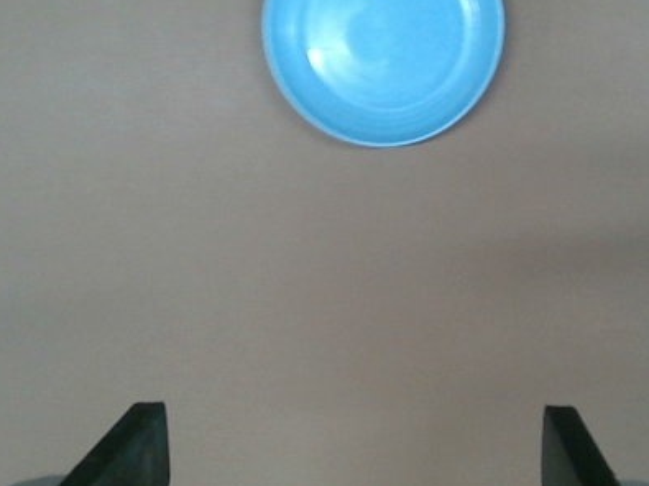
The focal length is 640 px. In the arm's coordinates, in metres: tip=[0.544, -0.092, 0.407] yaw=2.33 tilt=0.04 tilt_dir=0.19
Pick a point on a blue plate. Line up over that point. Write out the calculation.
Blue plate: at (383, 20)
Where the gripper would land: (392, 214)
Offset right in the picture ≈ -0.003 m
Offset up in the picture ≈ 0.171 m
Picture right, in the arm's axes = (cos(yaw), sin(yaw)) = (cos(2.33), sin(2.33)) = (-0.688, 0.725)
Picture up, in the arm's axes = (-sin(yaw), cos(yaw)) = (-0.725, -0.688)
Move = offset right × picture right + offset up × picture up = -0.003 × (-0.688, 0.725) + 0.171 × (-0.725, -0.688) = (-0.122, -0.120) m
New position = tip + move = (0.544, -0.092) + (-0.122, -0.120) = (0.422, -0.212) m
Length of the move = √((-0.122)² + (-0.120)²) = 0.171 m
Lined up before moving (within 0.02 m)? 0.171 ≥ 0.02, so no
